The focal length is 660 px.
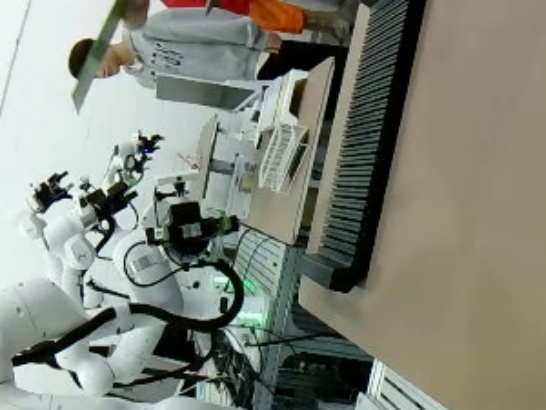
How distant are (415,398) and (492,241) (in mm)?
460

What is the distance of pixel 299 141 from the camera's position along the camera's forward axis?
2.13m

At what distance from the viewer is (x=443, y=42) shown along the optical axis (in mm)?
789

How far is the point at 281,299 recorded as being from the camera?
2.11 metres

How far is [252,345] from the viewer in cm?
204.8

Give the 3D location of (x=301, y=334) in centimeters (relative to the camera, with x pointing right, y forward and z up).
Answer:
(9.0, 213.3, -42.4)

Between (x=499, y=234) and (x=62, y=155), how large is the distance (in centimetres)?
454.0

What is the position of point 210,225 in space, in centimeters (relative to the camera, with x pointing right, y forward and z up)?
(-10.6, 110.8, -3.3)

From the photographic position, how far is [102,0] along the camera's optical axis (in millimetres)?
4610

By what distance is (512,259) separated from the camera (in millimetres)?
535

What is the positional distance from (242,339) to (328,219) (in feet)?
3.92

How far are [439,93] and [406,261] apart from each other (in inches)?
8.13

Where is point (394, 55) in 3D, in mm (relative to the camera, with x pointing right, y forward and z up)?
(163, 885, 208)

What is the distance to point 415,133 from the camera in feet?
2.67

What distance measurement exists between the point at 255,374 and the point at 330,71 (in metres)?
0.99

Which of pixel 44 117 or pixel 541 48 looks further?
pixel 44 117

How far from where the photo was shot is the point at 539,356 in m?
0.46

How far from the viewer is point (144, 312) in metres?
1.17

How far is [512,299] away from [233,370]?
1.82m
